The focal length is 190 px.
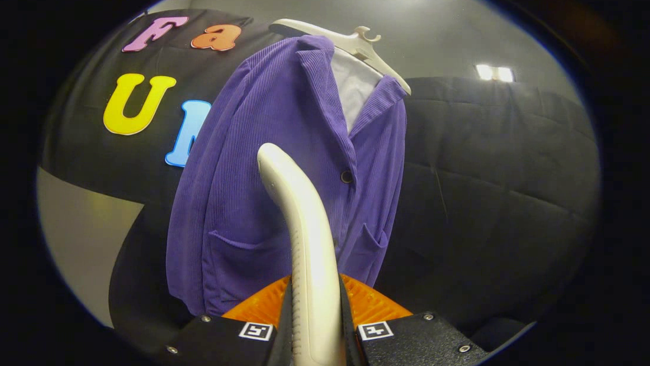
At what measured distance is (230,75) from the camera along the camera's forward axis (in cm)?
61.7

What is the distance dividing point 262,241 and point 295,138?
0.162 metres

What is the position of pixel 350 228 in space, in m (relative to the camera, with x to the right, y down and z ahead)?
(0.042, 0.086, 0.312)

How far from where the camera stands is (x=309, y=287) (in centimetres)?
9.3

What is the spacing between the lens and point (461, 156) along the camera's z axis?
61.8 cm

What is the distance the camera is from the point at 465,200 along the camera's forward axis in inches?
22.49

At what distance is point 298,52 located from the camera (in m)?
0.211

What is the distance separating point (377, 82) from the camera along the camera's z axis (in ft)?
1.069

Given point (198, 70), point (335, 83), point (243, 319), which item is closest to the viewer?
point (243, 319)

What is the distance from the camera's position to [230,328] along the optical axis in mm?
50

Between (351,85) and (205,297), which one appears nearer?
(205,297)

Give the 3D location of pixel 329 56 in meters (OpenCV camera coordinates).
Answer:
(0.010, -0.223, 0.236)

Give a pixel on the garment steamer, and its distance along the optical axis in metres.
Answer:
[302,233], 0.119 metres

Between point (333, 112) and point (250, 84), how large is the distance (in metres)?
0.120

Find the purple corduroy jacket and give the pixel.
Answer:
(240, 170)

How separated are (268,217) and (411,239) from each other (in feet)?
2.156

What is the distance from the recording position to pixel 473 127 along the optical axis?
59.0 centimetres

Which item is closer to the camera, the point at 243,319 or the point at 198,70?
the point at 243,319

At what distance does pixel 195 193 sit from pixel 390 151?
326mm

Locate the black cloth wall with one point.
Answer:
(494, 168)

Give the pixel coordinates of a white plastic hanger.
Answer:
[346, 42]
